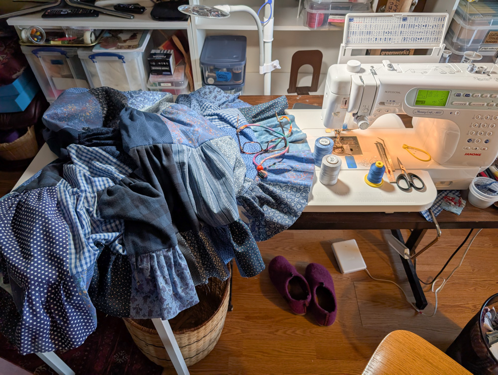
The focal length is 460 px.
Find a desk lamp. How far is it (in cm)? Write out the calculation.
Location: (225, 14)
Edges: (182, 5), (279, 67)
Span in the image = sqrt((279 - 182)^2 + (67 - 5)^2) = 115 px
True span: about 36.4 cm
Distance = focal length * true span / span in the image = 460 * 36.4 / 115 = 145.6 cm
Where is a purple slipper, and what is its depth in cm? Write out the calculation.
Location: (321, 294)
Edges: (315, 263), (328, 325)
Span in the image = sqrt((328 - 315)^2 + (325 - 263)^2) = 63 px
True span: about 25.4 cm
Distance = focal length * true span / span in the image = 460 * 25.4 / 63 = 185.5 cm
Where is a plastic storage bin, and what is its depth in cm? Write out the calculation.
Location: (118, 66)
Edges: (84, 70), (146, 63)
Span in the image = sqrt((146 - 84)^2 + (70 - 63)^2) = 62 px
True span: about 25.5 cm
Distance = focal length * true span / span in the image = 460 * 25.5 / 62 = 189.2 cm
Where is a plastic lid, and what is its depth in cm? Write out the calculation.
Location: (125, 35)
Edges: (93, 47), (150, 37)
Span in the image = sqrt((150 - 93)^2 + (47 - 37)^2) = 58 px
True span: about 23.4 cm
Distance = focal length * true span / span in the image = 460 * 23.4 / 58 = 185.6 cm
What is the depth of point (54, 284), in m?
1.139
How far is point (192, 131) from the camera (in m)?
1.387
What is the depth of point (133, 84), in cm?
196.1
